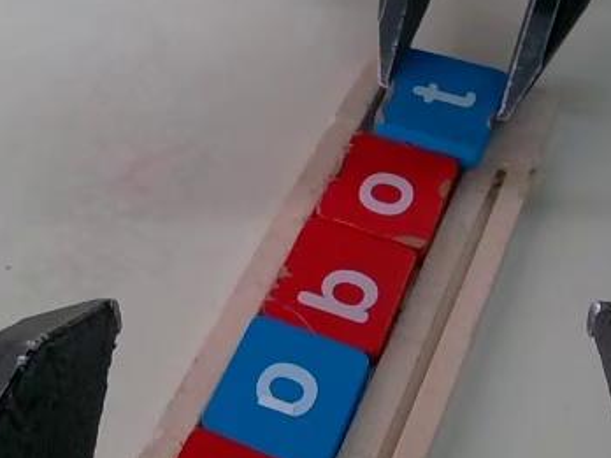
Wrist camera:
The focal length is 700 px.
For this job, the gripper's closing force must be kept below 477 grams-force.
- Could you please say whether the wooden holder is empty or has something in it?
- It has a row of tiles in it.
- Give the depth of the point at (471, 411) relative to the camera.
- 16.2 centimeters.
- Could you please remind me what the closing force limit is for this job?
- The closing force must be kept below 477 grams-force.
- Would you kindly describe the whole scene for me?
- A pale wooden tray on a whitish surface holds a row of red and blue tiles with white lowercase letters on them. Two dark jaws at the top are on either side of a blue tile marked with a t. Other dark gripper fingers show at the left and right edges.
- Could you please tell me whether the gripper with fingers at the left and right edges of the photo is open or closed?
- It is open, with its two fingers spread wide apart.
